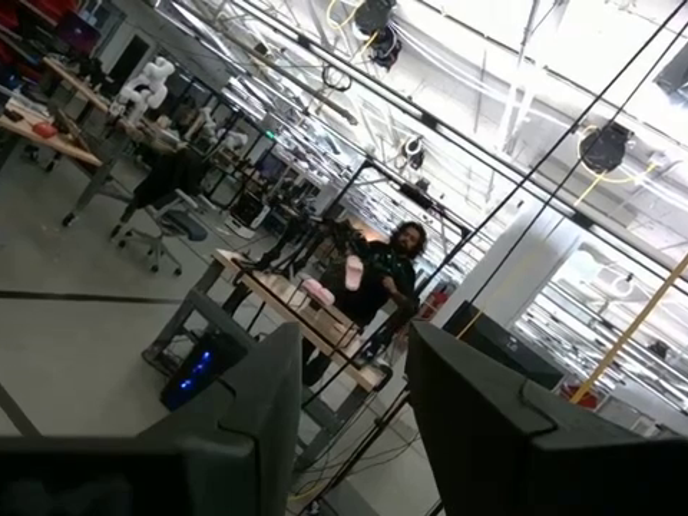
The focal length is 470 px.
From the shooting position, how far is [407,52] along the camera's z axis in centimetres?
430.2

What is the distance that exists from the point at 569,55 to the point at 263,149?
9.571 feet

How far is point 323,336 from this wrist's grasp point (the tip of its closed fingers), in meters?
2.499

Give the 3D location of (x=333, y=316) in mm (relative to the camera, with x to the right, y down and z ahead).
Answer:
(-69, 340, 2728)

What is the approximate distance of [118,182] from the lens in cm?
444.1

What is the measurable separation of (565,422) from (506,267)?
4.173 m

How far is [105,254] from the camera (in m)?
3.690

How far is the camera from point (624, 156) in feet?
10.789

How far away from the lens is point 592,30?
2715 millimetres

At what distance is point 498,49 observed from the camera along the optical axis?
11.269 feet

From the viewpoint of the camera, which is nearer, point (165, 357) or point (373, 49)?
point (165, 357)

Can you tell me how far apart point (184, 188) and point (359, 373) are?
2.585 m

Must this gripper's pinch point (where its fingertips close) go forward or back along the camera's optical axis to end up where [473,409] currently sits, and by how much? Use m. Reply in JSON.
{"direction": "back", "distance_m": 0.038}

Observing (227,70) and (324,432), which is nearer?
(324,432)

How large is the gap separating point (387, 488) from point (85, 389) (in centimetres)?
196.3

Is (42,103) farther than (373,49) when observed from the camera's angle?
No

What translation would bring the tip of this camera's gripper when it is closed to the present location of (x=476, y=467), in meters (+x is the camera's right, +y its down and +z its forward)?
(0.018, 0.013, -0.038)

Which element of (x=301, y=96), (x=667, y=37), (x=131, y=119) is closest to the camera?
(x=667, y=37)

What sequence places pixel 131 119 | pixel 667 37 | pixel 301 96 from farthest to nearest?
1. pixel 301 96
2. pixel 131 119
3. pixel 667 37

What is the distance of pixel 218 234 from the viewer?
4737mm

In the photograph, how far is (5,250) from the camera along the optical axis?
272.3cm

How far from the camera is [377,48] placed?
4173mm

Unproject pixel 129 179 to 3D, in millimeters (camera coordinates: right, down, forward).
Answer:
(-2234, -815, 4654)

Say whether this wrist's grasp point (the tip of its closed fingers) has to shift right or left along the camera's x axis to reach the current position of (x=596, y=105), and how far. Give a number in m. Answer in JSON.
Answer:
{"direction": "right", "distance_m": 1.686}

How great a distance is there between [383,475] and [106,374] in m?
1.912

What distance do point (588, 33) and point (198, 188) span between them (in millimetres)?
3230

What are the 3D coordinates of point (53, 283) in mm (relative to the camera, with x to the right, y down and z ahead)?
(-1845, 159, 2791)
